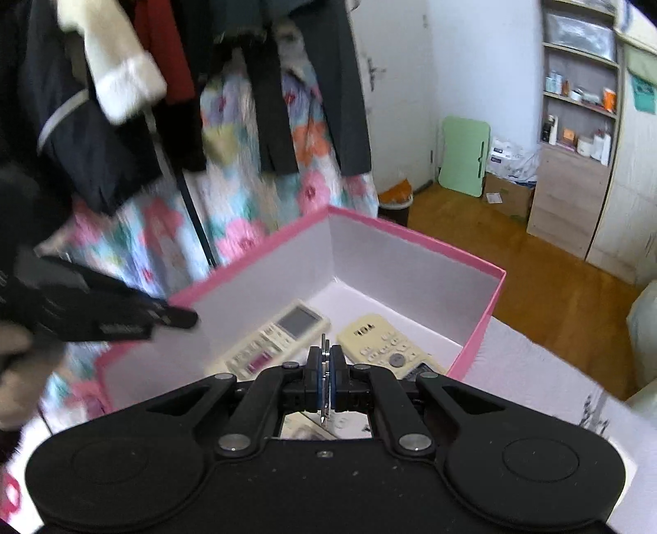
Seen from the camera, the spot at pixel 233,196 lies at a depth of 0.770 meters.
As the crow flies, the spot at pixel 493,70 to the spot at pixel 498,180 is 0.788 meters.
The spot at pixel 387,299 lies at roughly 0.343 meters from the camera.
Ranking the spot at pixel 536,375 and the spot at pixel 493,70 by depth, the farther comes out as the spot at pixel 493,70.
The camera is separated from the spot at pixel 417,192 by 2.189 meters.
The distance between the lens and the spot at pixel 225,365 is 0.293 meters.
